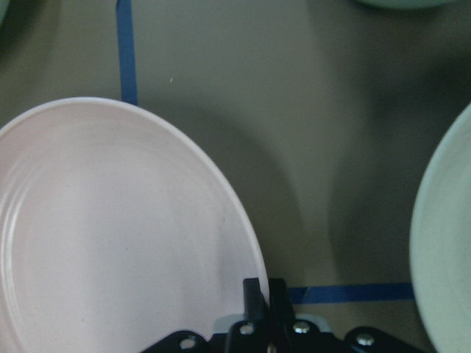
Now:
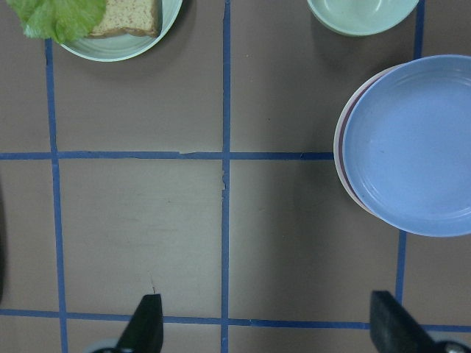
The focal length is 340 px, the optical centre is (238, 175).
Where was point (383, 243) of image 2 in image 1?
out of view
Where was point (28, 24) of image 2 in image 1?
out of view
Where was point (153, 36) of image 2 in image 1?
out of view
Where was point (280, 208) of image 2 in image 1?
out of view
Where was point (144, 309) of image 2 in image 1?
on the gripper
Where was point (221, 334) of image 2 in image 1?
out of view
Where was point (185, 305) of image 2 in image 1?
out of view
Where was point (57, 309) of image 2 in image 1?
out of view
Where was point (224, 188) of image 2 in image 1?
out of view
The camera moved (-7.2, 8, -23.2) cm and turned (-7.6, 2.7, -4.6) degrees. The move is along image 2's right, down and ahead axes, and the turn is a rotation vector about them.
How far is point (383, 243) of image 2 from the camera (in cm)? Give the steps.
Same point in image 1: out of view, so can't triangulate
Estimated depth ≈ 46.6 cm
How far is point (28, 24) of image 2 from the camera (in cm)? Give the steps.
Same point in image 1: out of view, so can't triangulate
Estimated depth ≈ 42.2 cm
